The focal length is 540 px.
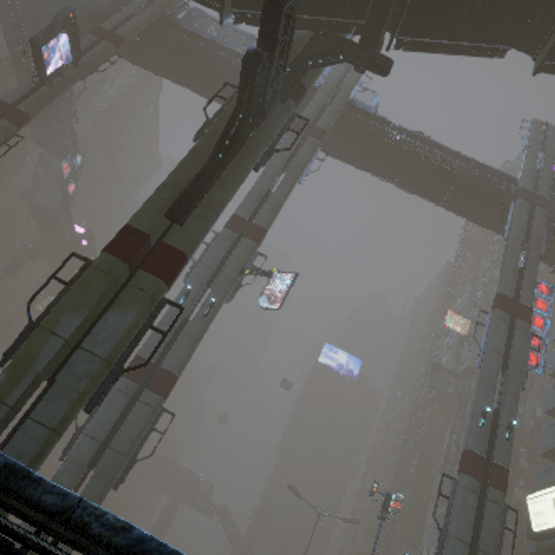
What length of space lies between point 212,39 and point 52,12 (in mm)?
14513

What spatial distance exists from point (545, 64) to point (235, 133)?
1539 centimetres

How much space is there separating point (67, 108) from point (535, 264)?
4581 centimetres

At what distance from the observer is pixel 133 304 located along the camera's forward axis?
607 inches

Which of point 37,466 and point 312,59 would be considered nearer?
point 37,466

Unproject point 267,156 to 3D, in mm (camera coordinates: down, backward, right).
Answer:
(-4436, -18974, -336)

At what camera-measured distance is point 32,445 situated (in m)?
13.6

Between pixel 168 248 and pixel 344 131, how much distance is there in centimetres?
2615

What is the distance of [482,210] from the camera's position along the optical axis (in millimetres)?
39245

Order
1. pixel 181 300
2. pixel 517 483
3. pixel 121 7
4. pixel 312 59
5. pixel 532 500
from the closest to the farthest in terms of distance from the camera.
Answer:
pixel 312 59 → pixel 181 300 → pixel 532 500 → pixel 121 7 → pixel 517 483

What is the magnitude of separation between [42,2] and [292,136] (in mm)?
25567

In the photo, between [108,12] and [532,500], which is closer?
[532,500]

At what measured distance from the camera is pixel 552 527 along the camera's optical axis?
33.2 m

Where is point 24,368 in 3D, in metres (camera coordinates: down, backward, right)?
(1.99, -14.35, -6.07)

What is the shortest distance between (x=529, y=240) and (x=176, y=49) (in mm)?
29040

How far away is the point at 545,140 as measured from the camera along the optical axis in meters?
37.2

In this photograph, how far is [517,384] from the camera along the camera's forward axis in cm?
2797

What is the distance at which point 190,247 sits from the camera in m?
16.6

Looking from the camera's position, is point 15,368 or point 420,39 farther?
point 420,39

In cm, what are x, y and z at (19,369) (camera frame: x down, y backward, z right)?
(203, -1432, -617)

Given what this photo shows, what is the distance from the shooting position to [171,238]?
16524 millimetres

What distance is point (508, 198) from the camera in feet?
122

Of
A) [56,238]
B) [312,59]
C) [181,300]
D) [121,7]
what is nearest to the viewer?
[312,59]
